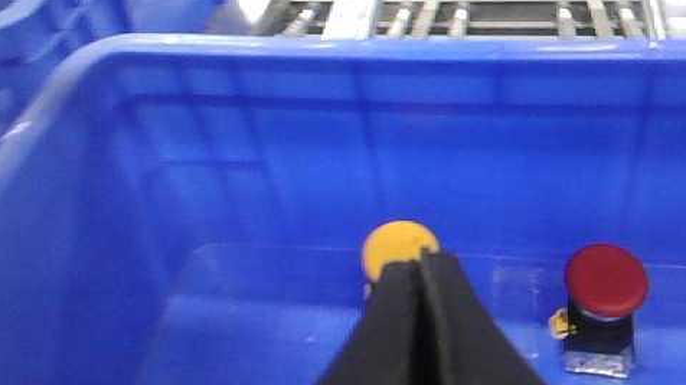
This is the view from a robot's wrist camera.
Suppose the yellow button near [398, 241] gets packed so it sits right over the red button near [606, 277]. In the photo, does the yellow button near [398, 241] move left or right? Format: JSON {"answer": "right"}
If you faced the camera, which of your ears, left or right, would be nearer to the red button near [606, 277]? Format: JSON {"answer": "left"}
